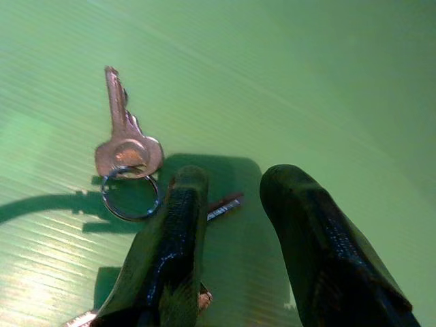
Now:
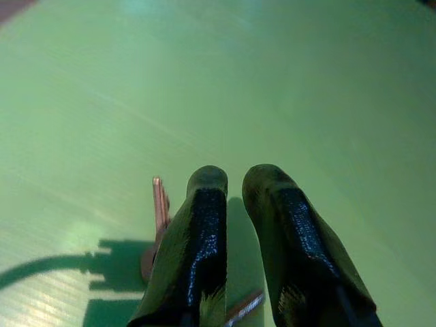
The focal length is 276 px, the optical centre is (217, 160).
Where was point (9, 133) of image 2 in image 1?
out of view
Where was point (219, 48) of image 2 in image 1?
out of view
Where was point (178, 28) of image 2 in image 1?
out of view
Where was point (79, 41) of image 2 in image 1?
out of view
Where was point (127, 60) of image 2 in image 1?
out of view
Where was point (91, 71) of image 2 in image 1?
out of view
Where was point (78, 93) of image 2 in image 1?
out of view
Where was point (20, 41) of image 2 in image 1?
out of view
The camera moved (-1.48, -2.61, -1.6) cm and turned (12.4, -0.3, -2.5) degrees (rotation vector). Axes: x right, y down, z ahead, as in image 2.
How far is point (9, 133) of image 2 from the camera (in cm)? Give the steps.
Same point in image 1: out of view, so can't triangulate
Depth by eye ≈ 12.6 cm
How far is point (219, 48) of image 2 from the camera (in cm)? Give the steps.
Same point in image 1: out of view, so can't triangulate
Depth by eye ≈ 20.3 cm
